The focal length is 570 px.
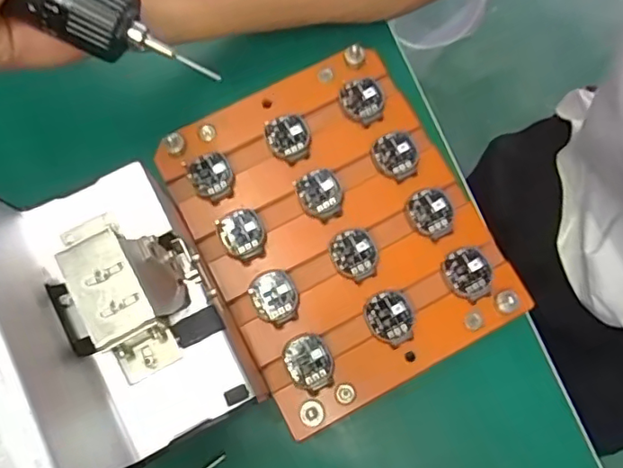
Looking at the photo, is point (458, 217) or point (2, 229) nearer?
point (2, 229)

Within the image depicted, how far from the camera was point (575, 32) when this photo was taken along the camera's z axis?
114.0 cm

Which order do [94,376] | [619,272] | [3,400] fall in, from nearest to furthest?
[3,400], [94,376], [619,272]

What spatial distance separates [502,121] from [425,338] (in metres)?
1.01

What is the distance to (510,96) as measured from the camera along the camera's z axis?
1.19m

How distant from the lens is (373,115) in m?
0.33

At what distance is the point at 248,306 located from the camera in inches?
12.19

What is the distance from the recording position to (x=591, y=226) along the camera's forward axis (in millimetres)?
458

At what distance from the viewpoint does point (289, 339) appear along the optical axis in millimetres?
304

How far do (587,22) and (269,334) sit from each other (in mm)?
1119

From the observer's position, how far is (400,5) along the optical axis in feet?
1.12

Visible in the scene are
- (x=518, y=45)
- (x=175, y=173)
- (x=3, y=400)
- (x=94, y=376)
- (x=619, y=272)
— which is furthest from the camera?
(x=518, y=45)

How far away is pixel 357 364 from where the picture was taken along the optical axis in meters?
0.30

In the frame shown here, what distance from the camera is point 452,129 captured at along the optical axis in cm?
119.8

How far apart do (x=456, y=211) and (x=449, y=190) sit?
1.3 cm

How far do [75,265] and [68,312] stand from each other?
3.0 centimetres

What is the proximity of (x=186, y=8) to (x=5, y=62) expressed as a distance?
0.09 meters

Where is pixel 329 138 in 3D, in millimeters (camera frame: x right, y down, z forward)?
(11, -56, 332)

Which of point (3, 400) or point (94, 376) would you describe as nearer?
point (3, 400)

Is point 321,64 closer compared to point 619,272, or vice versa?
point 321,64

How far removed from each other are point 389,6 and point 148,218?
197 mm

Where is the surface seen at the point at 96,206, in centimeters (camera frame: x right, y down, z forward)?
(-9.5, -1.2, 25.6)

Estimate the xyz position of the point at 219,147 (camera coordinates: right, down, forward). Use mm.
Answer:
(-53, -51, 334)
